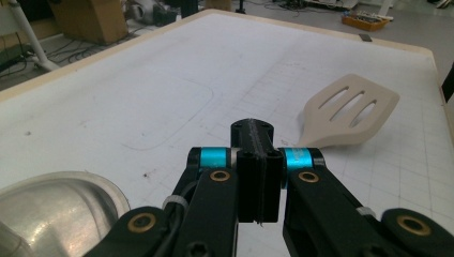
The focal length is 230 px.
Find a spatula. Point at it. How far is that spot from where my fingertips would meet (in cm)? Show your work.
Where the fingertips would meet: pixel (247, 143), depth ≈ 11.4 cm
Spatula: pixel (336, 122), depth ≈ 24.9 cm
Forward = object depth − fingertip depth = 24.9 − 11.4 = 13.5 cm
Right of the fingertips ≈ 10.8 cm
Down from the fingertips ≈ -1.4 cm
Total distance = √(forward² + right² + down²) = √(13.5² + 10.8² + (-1.4)²) = 17.3 cm
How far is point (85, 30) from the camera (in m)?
2.027
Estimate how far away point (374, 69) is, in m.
0.396
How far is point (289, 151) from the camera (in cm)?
7.8
